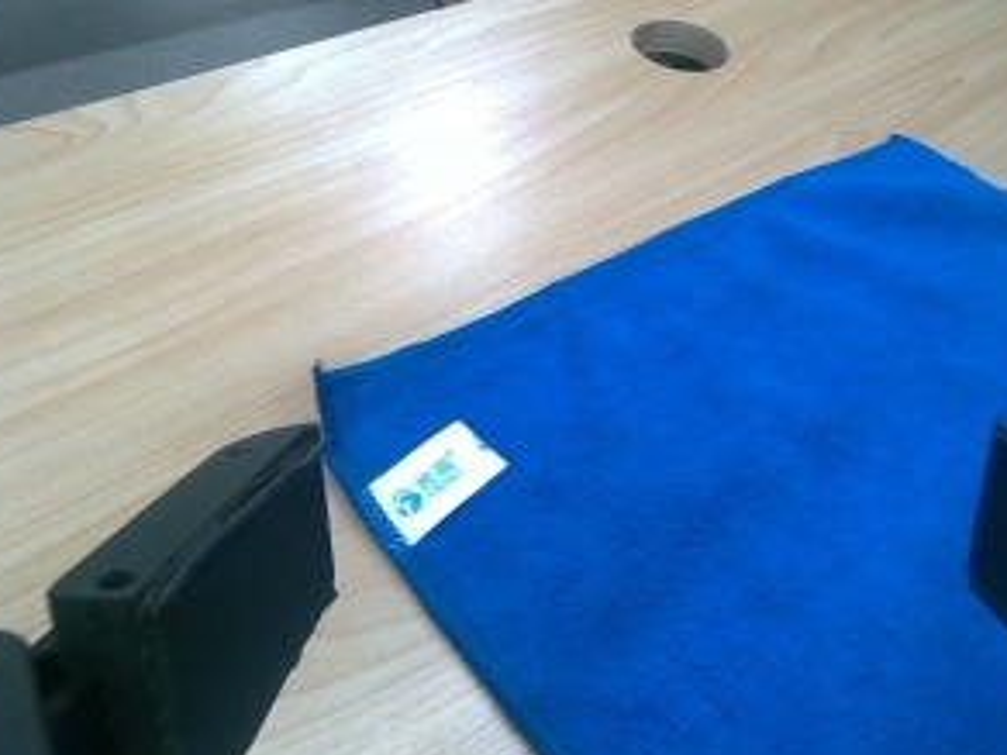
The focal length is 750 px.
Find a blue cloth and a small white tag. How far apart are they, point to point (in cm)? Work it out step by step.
Blue cloth: pixel (694, 587), depth ≈ 19.7 cm
Small white tag: pixel (443, 474), depth ≈ 21.0 cm
Gap across the image ≈ 7.4 cm
Depth gap = 21.0 - 19.7 = 1.3 cm
Distance = √(gap across the image² + depth gap²) = √(7.4² + 1.3²) = 7.5 cm
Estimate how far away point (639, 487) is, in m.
0.213
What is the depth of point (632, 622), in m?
0.189
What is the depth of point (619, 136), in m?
0.318
